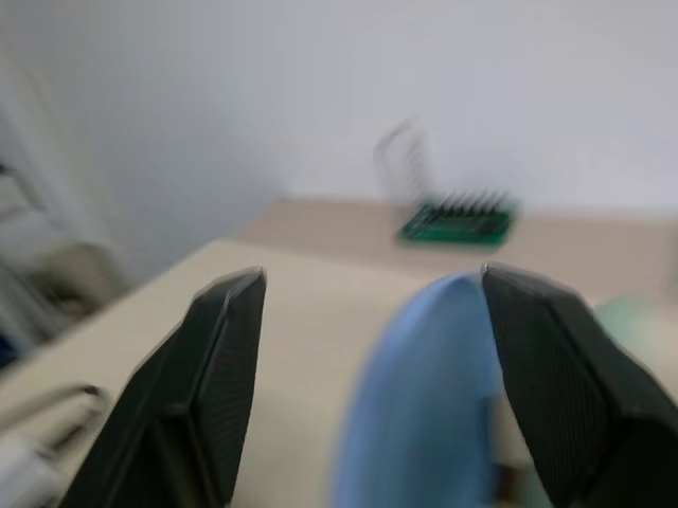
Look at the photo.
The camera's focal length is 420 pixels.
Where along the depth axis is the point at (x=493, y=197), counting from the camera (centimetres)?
It's 69.1 centimetres away.
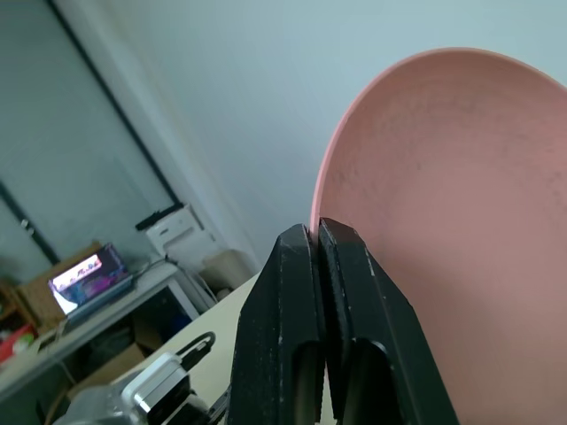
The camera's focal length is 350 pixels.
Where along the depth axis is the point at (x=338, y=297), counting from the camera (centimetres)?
It's 6.7 centimetres away.
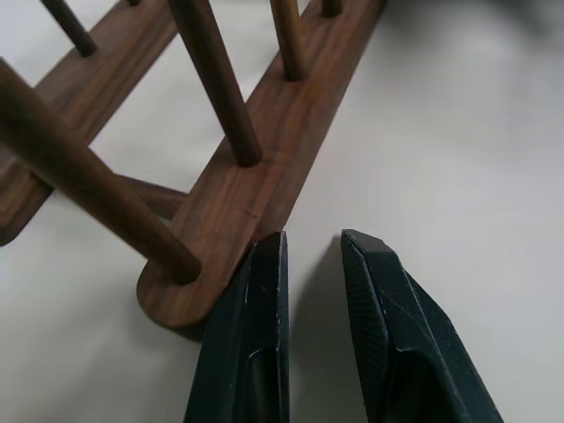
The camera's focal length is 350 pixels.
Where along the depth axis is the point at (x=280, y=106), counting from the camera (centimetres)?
It's 11.1 centimetres away.
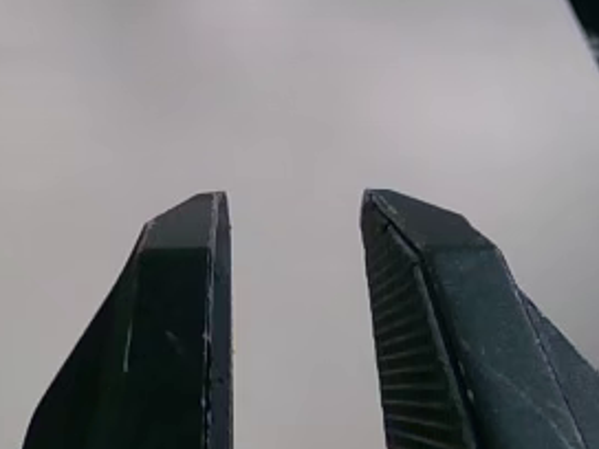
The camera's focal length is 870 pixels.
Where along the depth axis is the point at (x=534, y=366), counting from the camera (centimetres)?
It's 7.0 centimetres away.
